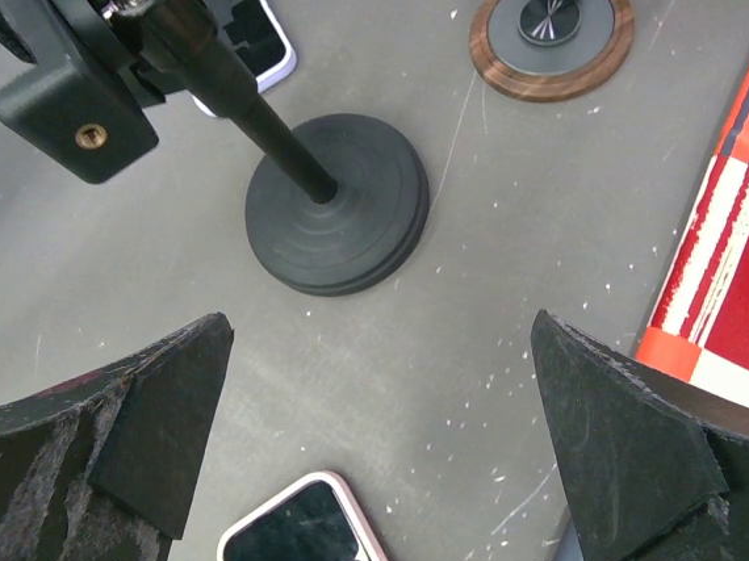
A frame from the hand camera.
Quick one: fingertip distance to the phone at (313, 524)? 154 millimetres
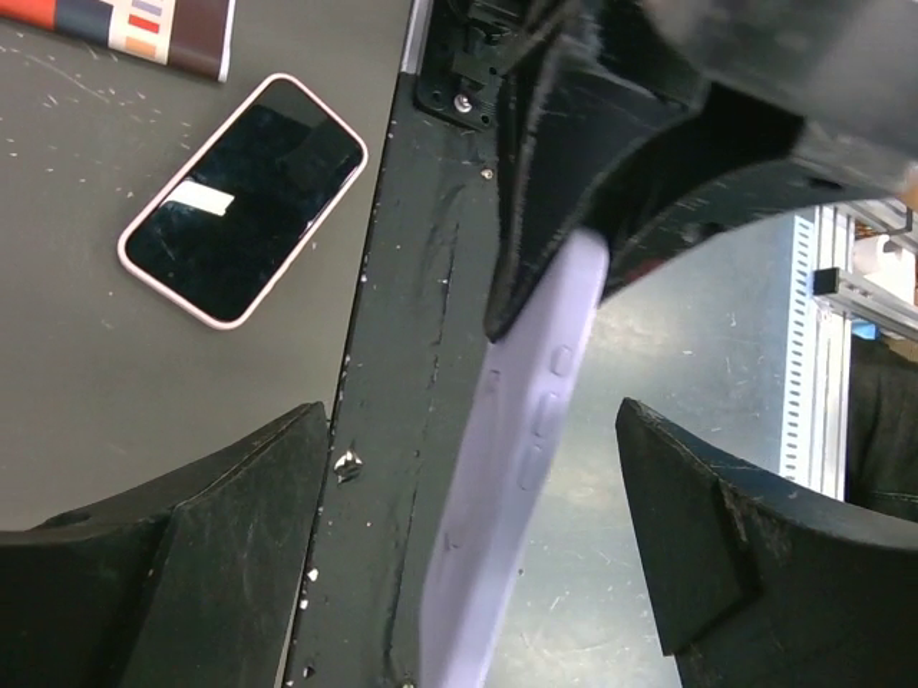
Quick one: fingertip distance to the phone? 232 millimetres
